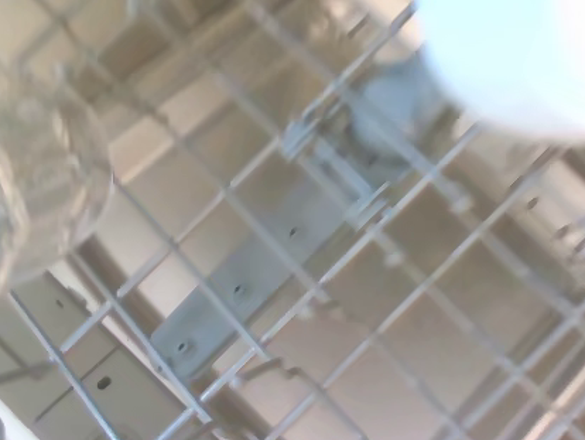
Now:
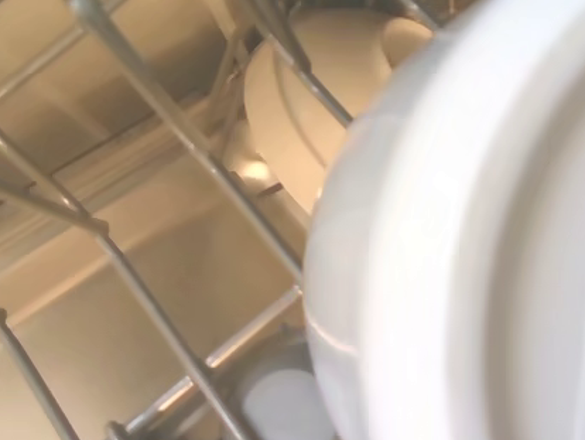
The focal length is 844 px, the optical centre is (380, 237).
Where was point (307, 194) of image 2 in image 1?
[389, 13]
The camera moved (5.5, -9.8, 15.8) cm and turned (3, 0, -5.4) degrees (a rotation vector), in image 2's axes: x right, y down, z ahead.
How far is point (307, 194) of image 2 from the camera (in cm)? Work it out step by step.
Same point in image 1: (389, 13)
Lens distortion: small
With the camera's turn undone = (389, 13) rotated by (-3, 0, 5.4) degrees = (408, 61)
Shift in y = 61 - 194 = -133 px
Pixels from centre = 61 - 237 = -176 px
Depth = (focal length * move down - pixels from centre * move ahead) / shift = (844 * (-9.8) - (-176) * 15.8) / (-133) = (-8271.2 - (-2780.8)) / (-133) = -5490.4 / (-133) = 41.3 cm
